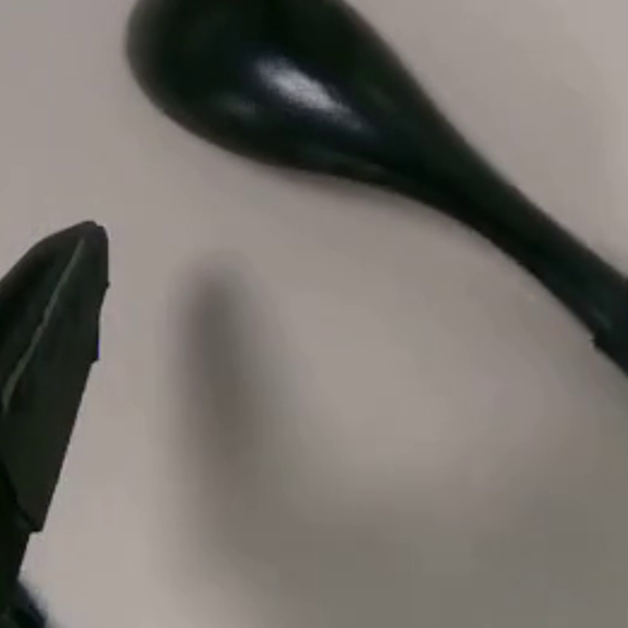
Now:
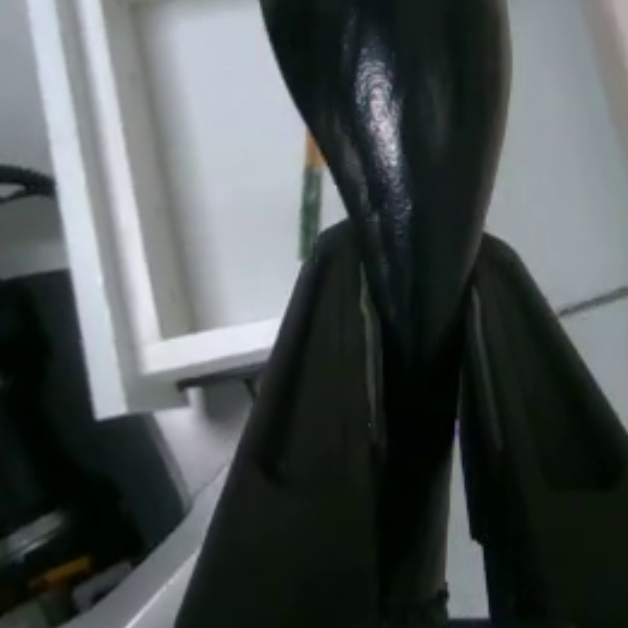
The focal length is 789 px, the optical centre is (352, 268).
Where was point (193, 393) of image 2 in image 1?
hidden
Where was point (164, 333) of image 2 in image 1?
out of view
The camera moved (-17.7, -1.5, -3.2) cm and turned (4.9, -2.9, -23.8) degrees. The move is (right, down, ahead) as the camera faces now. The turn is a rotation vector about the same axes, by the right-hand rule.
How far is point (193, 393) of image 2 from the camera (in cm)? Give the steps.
Match in image 1: hidden, so can't triangulate
Estimated depth ≈ 74.3 cm
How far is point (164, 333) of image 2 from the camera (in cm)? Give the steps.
Match in image 1: out of view, so can't triangulate
Estimated depth ≈ 49.4 cm
